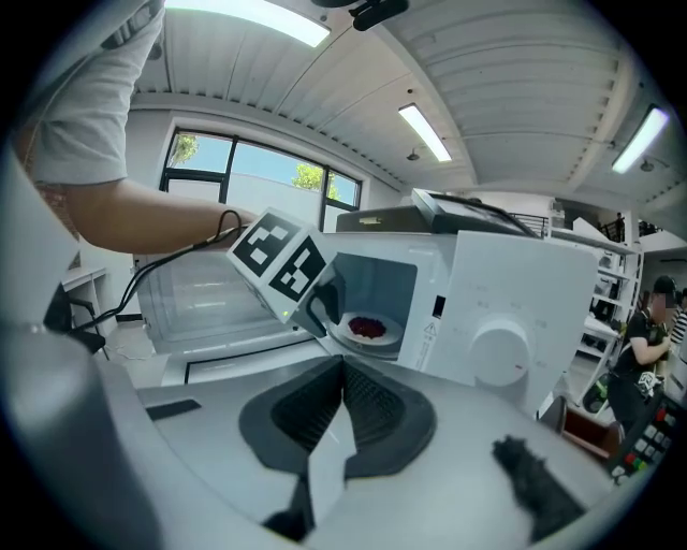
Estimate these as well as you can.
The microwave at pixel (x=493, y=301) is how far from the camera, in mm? About 81 millimeters.
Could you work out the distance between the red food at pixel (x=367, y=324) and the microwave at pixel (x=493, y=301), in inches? About 11.9 inches.
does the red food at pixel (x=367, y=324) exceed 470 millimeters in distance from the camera No.
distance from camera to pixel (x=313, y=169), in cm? About 251.1 centimeters.
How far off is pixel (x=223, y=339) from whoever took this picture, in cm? About 28.5 centimeters.
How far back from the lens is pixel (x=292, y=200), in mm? About 2449 millimeters.
